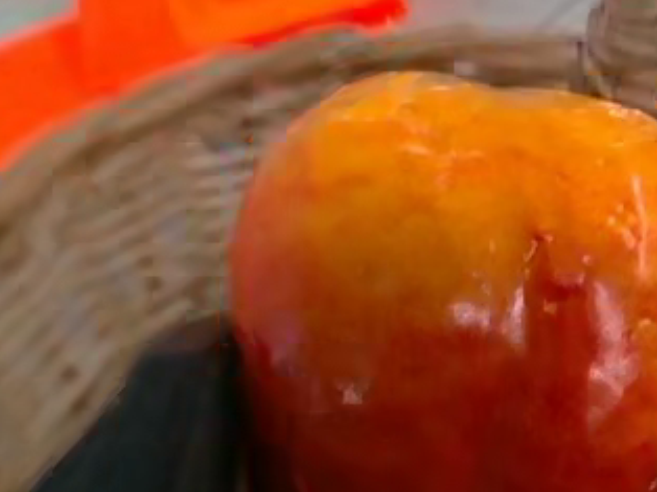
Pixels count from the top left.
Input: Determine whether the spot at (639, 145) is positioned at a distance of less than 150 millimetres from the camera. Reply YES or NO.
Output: YES.
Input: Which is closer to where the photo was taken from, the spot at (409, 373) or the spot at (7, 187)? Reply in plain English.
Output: The spot at (409, 373).
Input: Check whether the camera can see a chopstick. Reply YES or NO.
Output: NO.
